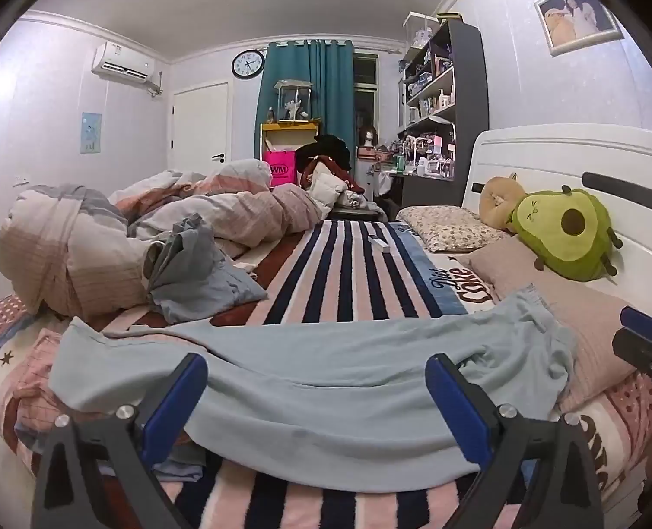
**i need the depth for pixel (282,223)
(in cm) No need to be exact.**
Depth: 95 cm.

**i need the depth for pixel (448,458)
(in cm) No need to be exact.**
Depth: 21 cm.

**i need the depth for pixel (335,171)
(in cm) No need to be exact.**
Depth: 206 cm.

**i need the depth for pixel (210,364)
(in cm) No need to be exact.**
Depth: 26 cm.

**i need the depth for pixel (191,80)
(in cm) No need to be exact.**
Depth: 250 cm.

